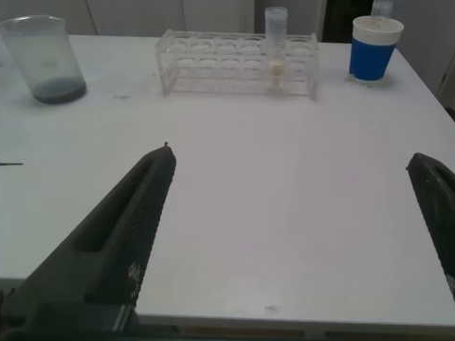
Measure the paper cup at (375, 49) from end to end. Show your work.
Real size ~ 9.0 cm
Edge pixels: (373, 82), (378, 26)
Apparent size = sqrt((378 - 373)**2 + (82 - 26)**2) = 56 px
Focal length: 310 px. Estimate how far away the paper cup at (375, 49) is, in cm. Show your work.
Depth = focal length * real size / apparent size = 310 * 9.0 / 56 = 49.8 cm
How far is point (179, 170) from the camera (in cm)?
35.0
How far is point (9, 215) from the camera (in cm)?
30.0
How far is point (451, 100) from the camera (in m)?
1.701
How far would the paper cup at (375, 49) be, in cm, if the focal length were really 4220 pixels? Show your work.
Depth = focal length * real size / apparent size = 4220 * 9.0 / 56 = 678.2 cm
